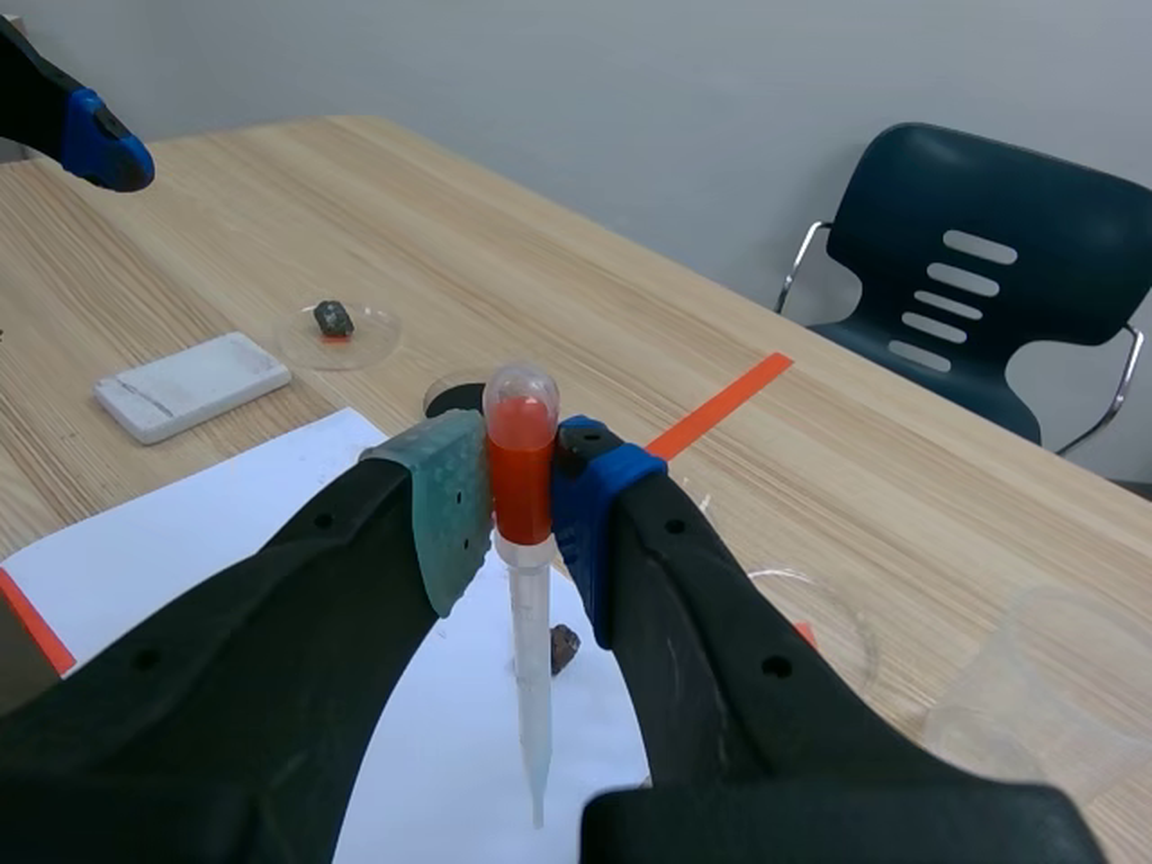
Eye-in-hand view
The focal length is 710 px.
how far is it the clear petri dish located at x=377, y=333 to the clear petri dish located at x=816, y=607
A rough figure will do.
376 mm
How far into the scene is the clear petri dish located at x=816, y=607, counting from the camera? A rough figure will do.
413 mm
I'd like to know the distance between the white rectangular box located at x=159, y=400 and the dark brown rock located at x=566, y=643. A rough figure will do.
303 mm
